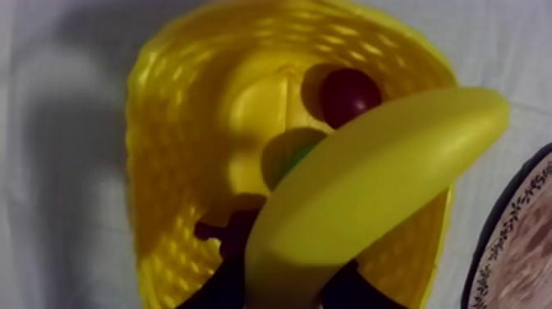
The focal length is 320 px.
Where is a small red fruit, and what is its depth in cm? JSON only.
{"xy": [349, 94], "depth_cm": 21.6}
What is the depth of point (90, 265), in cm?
27.5
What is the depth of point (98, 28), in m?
0.23
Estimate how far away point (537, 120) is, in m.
0.24
